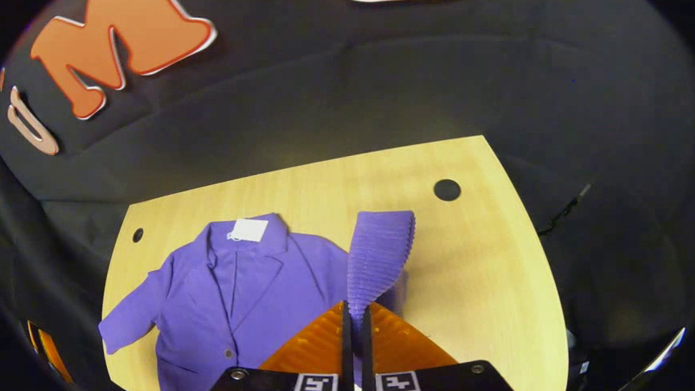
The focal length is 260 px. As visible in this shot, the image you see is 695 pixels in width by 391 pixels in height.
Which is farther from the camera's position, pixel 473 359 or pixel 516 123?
pixel 516 123

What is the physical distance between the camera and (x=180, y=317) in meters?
0.38

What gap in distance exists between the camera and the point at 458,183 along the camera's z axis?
482mm

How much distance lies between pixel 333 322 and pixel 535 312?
0.37 m

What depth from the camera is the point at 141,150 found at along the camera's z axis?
16.29 inches

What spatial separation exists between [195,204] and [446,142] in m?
0.65

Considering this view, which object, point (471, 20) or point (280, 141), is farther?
point (280, 141)

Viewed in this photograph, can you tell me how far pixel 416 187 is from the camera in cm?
49.8

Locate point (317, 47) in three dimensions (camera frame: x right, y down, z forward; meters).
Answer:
(-0.039, -0.215, 0.281)

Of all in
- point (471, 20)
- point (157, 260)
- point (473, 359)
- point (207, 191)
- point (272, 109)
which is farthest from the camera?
point (207, 191)

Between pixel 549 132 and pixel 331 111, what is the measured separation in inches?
18.96

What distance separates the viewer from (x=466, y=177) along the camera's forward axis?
488 mm

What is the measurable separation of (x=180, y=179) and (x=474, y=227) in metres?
0.68

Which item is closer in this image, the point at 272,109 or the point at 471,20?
the point at 471,20

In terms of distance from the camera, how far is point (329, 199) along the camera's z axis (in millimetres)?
523

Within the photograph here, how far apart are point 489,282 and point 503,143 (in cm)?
37.2

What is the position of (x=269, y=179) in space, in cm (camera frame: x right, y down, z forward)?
(-18.5, -4.5, 59.7)

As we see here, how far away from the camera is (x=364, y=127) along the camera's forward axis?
47.4cm

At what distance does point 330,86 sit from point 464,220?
13.38 inches

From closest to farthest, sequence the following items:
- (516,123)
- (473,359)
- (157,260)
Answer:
(473,359) → (516,123) → (157,260)

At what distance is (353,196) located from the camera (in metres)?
0.51

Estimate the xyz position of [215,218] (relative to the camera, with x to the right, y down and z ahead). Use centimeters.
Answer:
(-30.9, 6.1, 55.3)

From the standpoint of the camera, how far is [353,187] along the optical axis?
1.737 feet
